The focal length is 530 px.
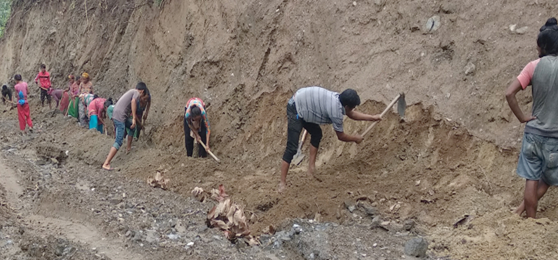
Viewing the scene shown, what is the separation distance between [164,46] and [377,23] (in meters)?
4.72

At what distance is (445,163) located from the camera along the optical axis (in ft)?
17.4

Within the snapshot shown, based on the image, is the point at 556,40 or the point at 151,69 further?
the point at 151,69

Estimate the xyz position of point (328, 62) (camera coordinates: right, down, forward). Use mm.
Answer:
(641, -869, 6826)

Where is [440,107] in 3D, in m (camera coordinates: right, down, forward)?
(1.70, -0.23, 5.59)

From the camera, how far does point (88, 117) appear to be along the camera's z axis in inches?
434

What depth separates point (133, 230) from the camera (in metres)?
5.00

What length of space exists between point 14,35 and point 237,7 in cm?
1217

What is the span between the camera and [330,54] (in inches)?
270

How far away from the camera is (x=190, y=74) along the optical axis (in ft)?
29.0

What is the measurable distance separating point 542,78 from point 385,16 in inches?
107

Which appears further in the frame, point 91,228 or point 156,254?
point 91,228

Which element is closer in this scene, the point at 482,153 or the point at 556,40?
the point at 556,40

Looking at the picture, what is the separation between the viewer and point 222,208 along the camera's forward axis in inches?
195

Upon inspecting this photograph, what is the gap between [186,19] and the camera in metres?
9.37

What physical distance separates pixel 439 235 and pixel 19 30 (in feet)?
53.9

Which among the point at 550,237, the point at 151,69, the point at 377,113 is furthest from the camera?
the point at 151,69

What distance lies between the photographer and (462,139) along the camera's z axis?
5.32 m

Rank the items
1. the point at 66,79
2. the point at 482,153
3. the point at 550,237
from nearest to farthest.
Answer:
the point at 550,237 < the point at 482,153 < the point at 66,79

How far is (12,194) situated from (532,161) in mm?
6035

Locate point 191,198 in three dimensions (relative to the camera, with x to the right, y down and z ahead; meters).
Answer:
(-1.01, 0.80, 6.07)

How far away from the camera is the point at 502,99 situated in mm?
5185

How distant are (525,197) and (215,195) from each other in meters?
3.19
